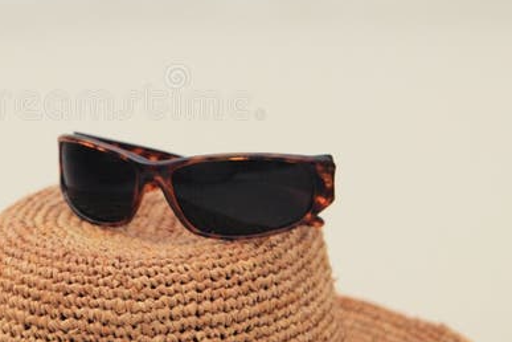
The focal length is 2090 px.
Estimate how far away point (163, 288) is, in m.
0.964
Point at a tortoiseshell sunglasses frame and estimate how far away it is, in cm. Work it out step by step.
Pixel: (166, 167)
Edge pixels: (60, 167), (335, 191)
Span in pixels = √((335 − 60)² + (191 − 167)²) = 276 px
Physical span ≈ 13.2 cm
Depth = focal length × physical span ÷ span in pixels = 2090 × 13.2 ÷ 276 = 100.0 cm
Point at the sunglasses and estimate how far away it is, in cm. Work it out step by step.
Pixel: (196, 186)
Edge pixels: (61, 175), (334, 196)
Span in pixels = √((334 − 61)² + (196 − 175)²) = 274 px
Physical span ≈ 13.0 cm
Depth = focal length × physical span ÷ span in pixels = 2090 × 13.0 ÷ 274 = 99.2 cm
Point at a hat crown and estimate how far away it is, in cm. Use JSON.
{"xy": [148, 338], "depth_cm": 96.1}
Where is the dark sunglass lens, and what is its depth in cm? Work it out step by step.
Pixel: (244, 195)
Edge pixels: (176, 196), (312, 192)
Span in pixels = √((312 − 176)² + (196 − 192)²) = 136 px
Physical span ≈ 6.5 cm
Depth = focal length × physical span ÷ span in pixels = 2090 × 6.5 ÷ 136 = 99.9 cm
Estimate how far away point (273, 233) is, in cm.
99.4
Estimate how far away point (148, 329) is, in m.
0.962
